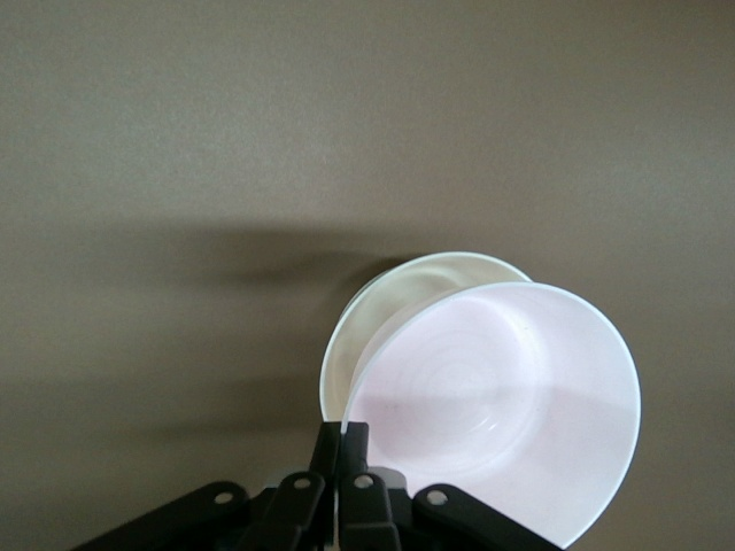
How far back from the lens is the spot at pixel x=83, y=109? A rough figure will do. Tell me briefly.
Close to 184 mm.
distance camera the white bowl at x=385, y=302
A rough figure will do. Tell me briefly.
Estimated at 222 mm.
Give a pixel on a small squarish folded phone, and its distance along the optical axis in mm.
I can't tell, because I don't see any small squarish folded phone.
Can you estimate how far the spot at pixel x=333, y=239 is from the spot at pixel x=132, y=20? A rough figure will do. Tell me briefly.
Straight line: 124 mm.
